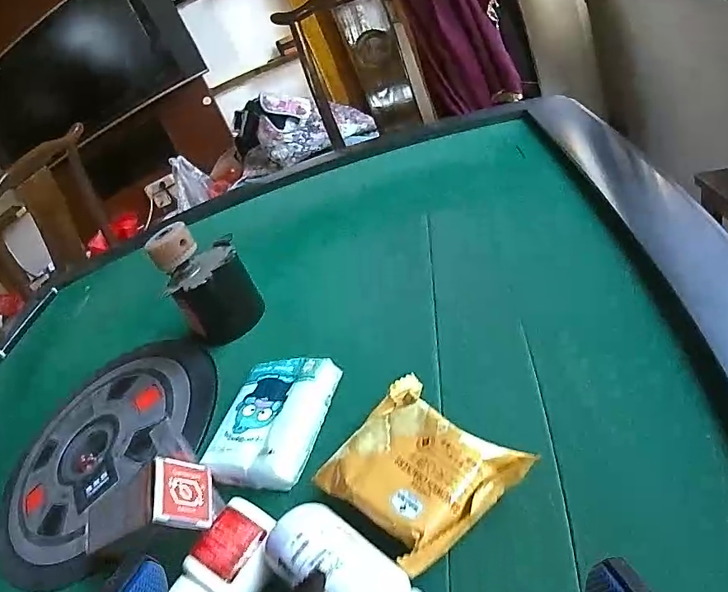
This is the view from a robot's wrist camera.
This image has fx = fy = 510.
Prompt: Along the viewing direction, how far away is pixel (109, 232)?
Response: 1339 mm

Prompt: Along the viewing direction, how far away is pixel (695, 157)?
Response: 1258 mm

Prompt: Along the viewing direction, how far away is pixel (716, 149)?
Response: 1130 mm

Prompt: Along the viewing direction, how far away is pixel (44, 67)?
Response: 1832 mm

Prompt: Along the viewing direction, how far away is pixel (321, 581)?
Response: 149 mm

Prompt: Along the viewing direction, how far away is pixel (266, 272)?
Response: 437 mm

